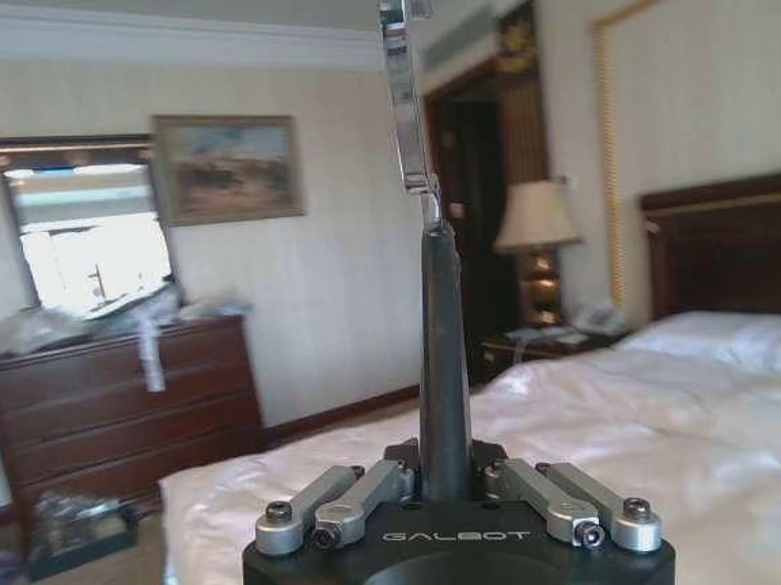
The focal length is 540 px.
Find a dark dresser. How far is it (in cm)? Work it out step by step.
Location: (78, 421)
Edges: (108, 341), (153, 505)
Size in the image = √((153 - 108)² + (505 - 341)²) = 170 px
Actual size ≈ 84.8 cm
Distance from the camera = focal length · actual size / size in the image = 540 · 84.8 / 170 = 269.4 cm
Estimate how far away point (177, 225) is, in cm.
306.2
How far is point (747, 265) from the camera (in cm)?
204.4
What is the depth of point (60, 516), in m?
2.43
